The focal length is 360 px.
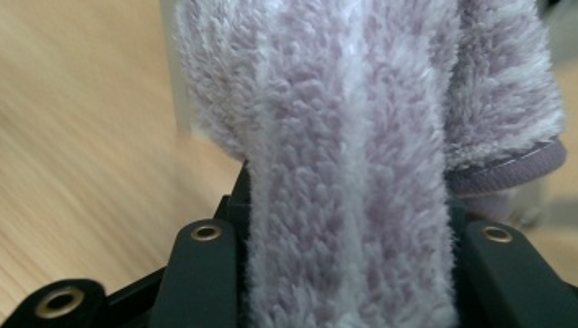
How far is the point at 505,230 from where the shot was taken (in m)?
0.07

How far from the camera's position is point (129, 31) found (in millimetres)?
224

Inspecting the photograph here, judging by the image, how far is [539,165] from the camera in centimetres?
8.1

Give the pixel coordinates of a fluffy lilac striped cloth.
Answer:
[348,172]

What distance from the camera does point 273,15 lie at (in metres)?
0.07

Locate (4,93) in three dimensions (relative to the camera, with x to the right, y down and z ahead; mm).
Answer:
(-142, -35, 180)

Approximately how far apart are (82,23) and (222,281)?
226 mm

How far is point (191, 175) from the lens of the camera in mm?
166

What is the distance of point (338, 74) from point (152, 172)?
0.404 feet

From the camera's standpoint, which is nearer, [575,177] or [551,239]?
[551,239]

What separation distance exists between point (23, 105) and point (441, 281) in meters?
0.20

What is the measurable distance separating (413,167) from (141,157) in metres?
0.14

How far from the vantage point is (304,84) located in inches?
2.63

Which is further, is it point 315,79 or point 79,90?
point 79,90

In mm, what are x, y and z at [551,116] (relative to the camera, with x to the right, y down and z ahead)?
(61, -11, 80)

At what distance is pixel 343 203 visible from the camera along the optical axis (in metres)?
0.06

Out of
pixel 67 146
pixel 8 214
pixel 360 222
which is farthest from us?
pixel 67 146

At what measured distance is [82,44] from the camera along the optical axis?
8.30 inches
